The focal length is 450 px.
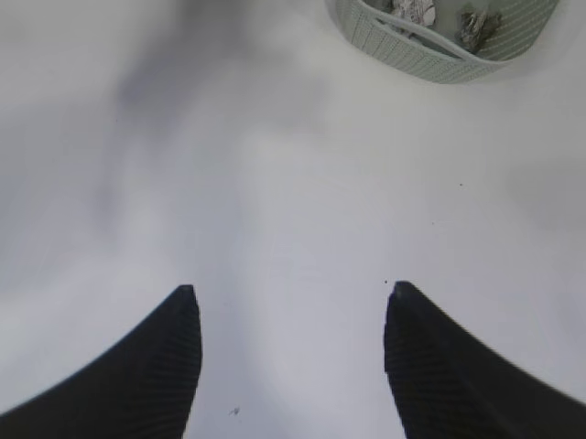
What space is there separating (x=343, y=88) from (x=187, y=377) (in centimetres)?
32.5

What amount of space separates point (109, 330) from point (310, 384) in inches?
6.69

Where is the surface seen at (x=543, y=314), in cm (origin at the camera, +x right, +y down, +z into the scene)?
(21.3, 9.6, 38.9)

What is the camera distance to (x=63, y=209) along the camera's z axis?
0.369 m

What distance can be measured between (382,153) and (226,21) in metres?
0.176

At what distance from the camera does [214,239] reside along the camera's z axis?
1.231ft

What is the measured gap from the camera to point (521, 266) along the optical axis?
1.280ft

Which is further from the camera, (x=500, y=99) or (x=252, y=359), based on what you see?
(x=500, y=99)

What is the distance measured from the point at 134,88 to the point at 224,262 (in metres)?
0.165

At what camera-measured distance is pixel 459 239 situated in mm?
388

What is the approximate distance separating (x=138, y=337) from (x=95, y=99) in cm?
33.6

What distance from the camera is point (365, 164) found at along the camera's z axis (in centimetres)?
38.8

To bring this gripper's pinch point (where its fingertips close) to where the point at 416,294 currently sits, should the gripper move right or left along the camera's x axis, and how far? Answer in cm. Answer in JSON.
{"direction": "right", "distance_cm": 3.0}

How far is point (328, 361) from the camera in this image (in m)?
0.375

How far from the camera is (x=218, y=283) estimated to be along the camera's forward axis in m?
0.373

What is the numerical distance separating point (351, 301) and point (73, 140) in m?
0.266

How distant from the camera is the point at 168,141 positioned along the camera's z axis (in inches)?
14.89

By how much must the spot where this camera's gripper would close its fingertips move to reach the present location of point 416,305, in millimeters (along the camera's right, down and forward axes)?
(29, -2, -19)

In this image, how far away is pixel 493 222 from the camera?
39.1 cm

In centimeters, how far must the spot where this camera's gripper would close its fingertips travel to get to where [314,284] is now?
26.1

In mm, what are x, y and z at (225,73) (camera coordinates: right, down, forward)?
(-59, -110, 385)

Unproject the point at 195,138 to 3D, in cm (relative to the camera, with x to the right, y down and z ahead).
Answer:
(-8.4, -5.4, 38.0)

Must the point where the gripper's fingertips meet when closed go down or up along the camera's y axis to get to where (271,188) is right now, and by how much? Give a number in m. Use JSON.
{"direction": "up", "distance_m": 0.037}
